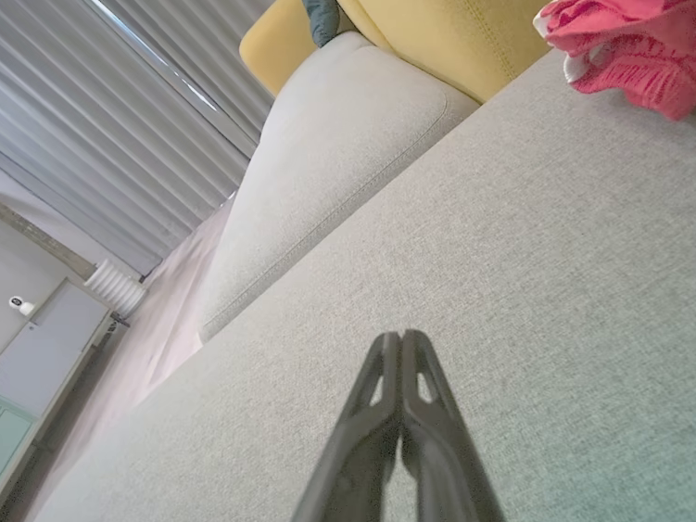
**Question:** Say the depth of the spot at x=127, y=259. Round it. Reply in plain English.
**Answer:** It's 4.2 meters away.

**Question:** Could you estimate how far the spot at x=50, y=463 is from the camera? Round it. Reply in plain English.
**Answer:** Roughly 2.3 meters from the viewpoint.

**Question:** Roughly how far is the spot at x=50, y=463 from the spot at x=127, y=259 in the actual scene? Round it. Reply in plain English.
**Answer:** Estimated: 2.2 meters.

